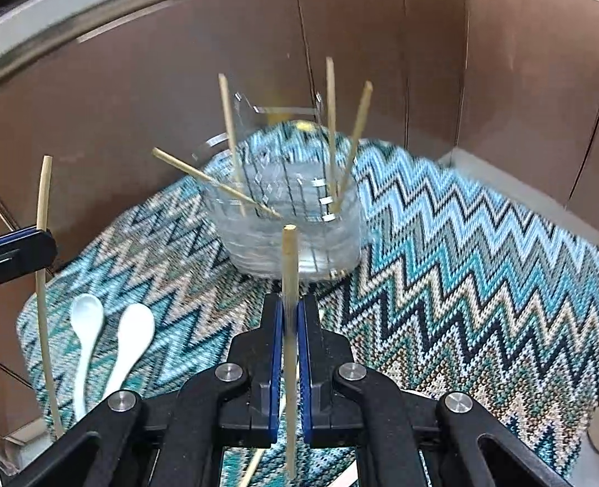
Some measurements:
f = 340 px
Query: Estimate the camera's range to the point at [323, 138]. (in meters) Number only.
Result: 0.525
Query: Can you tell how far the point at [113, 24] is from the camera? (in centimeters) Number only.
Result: 32.2
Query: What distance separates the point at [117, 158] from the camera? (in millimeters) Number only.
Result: 437
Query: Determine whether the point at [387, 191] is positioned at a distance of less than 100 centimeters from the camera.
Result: yes
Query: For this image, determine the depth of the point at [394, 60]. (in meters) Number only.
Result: 0.672
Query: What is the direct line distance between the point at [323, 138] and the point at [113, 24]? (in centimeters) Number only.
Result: 35.9
